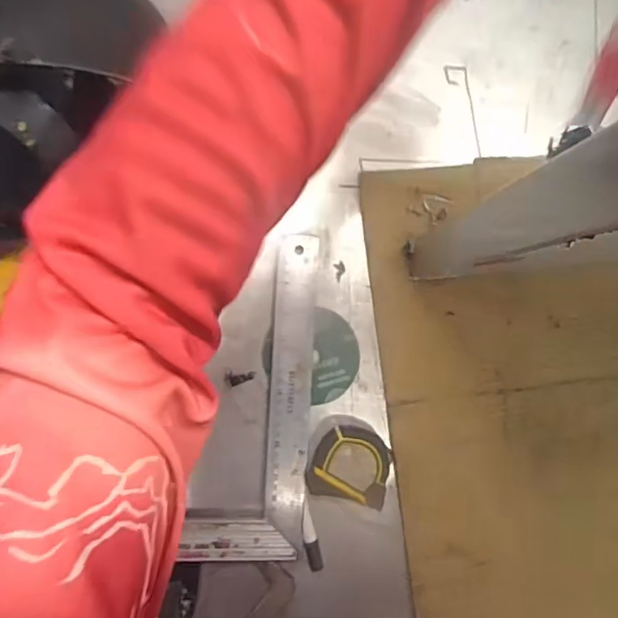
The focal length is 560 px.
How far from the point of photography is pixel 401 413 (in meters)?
0.552

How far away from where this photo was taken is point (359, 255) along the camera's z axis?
56.3 centimetres

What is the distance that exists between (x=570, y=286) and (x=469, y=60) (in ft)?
0.836

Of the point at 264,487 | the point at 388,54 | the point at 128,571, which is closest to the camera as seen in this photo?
the point at 128,571

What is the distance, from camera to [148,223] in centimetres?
20.2

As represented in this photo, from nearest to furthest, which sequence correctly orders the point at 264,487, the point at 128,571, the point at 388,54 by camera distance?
the point at 128,571
the point at 388,54
the point at 264,487

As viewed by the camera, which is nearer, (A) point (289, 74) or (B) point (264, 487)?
(A) point (289, 74)

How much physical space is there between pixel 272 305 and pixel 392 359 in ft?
0.425

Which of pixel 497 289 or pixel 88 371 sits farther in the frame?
pixel 497 289

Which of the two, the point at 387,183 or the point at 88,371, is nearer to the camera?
the point at 88,371

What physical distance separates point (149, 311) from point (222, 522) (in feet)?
1.191

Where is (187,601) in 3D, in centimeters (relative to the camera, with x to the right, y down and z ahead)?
(-11.1, 27.2, 53.0)

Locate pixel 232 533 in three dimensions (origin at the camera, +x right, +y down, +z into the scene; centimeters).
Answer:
(-6.9, 20.6, 52.2)

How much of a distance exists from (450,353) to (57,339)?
42.3cm

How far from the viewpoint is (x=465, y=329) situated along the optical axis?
55.5 centimetres

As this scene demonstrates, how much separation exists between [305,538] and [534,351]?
0.971 feet

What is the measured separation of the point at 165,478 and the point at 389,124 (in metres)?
0.451

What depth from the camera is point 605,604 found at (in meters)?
0.550

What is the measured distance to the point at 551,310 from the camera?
562mm

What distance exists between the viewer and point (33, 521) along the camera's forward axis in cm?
17.8

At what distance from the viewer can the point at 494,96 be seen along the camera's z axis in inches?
22.61

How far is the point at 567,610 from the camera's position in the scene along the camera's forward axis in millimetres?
546

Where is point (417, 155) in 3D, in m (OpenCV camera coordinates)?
(0.112, -0.156, 0.571)
